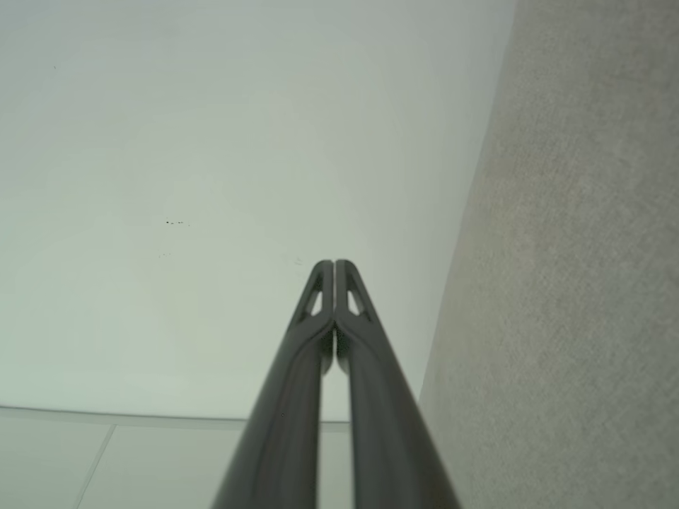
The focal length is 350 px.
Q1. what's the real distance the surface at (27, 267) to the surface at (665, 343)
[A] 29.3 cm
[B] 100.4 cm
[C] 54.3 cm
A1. B

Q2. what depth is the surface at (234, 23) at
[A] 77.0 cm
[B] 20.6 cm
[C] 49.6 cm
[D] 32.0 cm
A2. C

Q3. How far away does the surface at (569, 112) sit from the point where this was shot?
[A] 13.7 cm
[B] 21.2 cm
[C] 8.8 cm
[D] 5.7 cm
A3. B

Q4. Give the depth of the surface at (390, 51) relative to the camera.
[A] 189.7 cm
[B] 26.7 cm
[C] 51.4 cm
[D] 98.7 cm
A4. C

